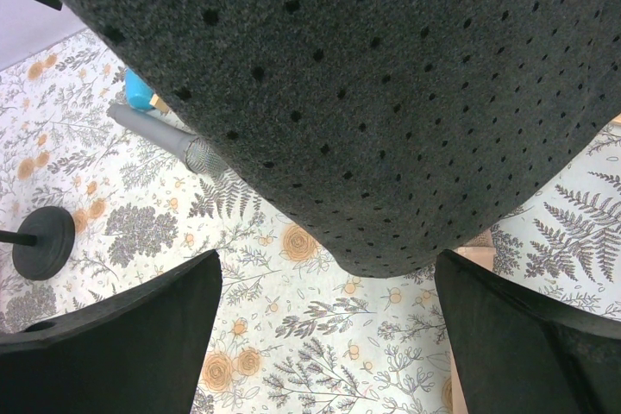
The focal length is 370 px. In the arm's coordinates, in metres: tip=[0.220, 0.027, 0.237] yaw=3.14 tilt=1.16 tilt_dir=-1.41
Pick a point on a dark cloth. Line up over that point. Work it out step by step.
Dark cloth: at (395, 112)
Where the gripper would land: (415, 287)
Offset right in the picture ≈ 0.030 m (as if seen from straight overhead; perspective puts the point's pixel left of the landing spot)
Offset up in the picture ≈ 0.059 m
Picture right, in the arm's axes = (cos(yaw), sin(yaw)) = (cos(3.14), sin(3.14)) = (-1.000, 0.002)
Picture up, in the arm's axes = (-sin(yaw), cos(yaw)) = (-0.002, -1.000)
Move = offset right × picture right + offset up × picture up = 0.030 × (-1.000, 0.002) + 0.059 × (-0.002, -1.000) = (-0.030, -0.059) m
Goal = tip + move = (0.220, 0.027) + (-0.030, -0.059) = (0.190, -0.032) m
Distance to move = √((-0.030)² + (-0.059)²) = 0.066 m
Already lined up (within 0.02 m)? 0.066 ≥ 0.02, so no
